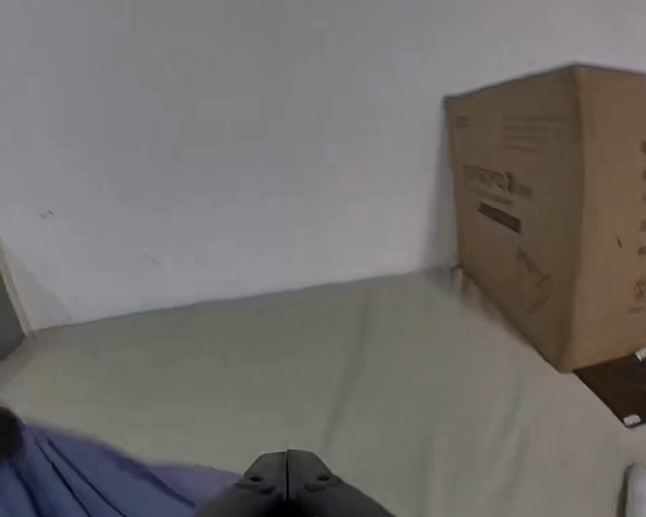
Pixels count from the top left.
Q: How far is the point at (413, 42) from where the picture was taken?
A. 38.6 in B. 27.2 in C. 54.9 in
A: A
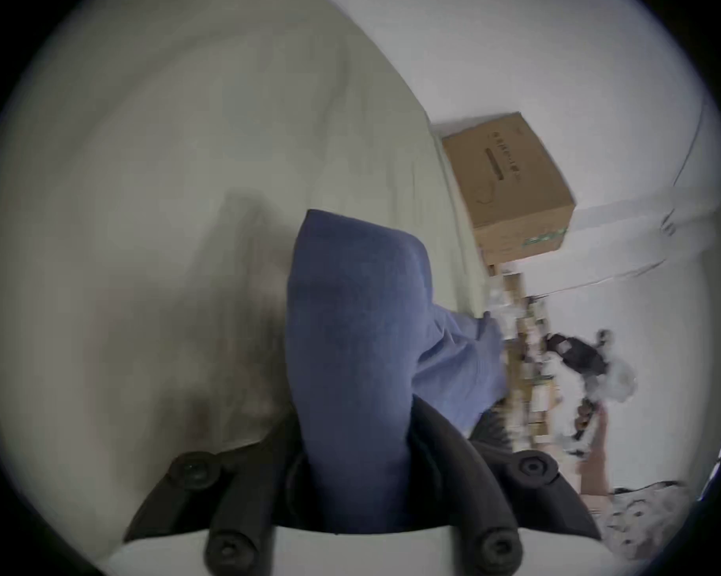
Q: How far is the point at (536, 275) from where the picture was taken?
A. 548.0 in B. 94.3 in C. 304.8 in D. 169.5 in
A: B
